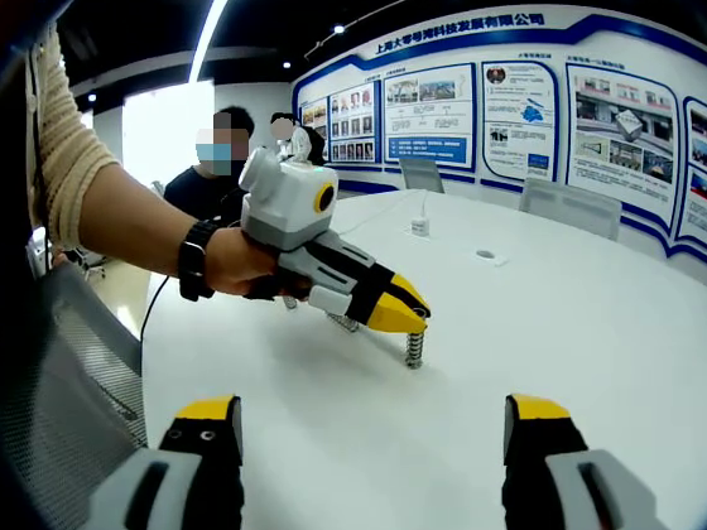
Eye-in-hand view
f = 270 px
hey which is further back, the spring located at 412,347 or point 369,335
=> point 369,335
What's farther from the viewpoint: point 487,73 or point 471,270?
=> point 487,73
Point 349,427 vs point 500,167: is the first one nearer the camera?
=> yes
